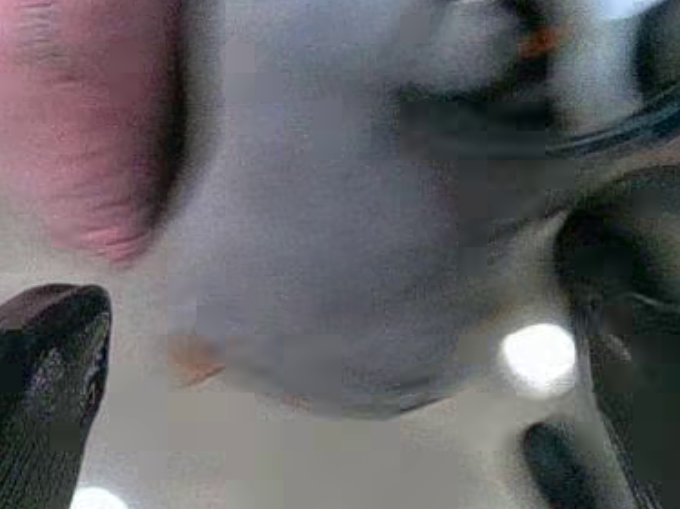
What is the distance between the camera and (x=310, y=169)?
1.283 feet

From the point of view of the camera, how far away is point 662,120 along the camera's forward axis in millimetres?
252

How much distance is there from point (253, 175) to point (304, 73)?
7.7cm

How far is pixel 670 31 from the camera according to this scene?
0.811 feet

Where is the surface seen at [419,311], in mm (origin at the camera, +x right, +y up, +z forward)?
(50, -37, 480)

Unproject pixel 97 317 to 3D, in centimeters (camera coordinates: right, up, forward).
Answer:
(-3.2, -0.8, 9.6)

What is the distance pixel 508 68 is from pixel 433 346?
0.863 ft

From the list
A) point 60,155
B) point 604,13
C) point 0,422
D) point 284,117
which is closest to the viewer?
point 0,422

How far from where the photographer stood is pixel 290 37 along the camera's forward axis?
1.130ft

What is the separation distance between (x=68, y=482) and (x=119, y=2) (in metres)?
0.39

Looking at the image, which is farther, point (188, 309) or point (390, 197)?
point (188, 309)

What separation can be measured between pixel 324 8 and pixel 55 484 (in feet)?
0.94

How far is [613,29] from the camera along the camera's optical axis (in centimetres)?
25.5

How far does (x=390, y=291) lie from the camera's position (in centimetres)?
45.7

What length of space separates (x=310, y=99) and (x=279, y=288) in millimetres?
146

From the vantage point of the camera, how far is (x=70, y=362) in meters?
0.08

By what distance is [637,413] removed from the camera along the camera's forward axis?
93mm

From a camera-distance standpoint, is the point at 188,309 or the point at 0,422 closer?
the point at 0,422

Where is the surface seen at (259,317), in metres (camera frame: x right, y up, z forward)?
(-0.056, -0.043, 0.498)

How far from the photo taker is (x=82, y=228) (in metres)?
0.60

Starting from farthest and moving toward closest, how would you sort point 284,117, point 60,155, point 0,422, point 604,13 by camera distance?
point 60,155, point 284,117, point 604,13, point 0,422

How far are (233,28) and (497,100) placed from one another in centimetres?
13.3
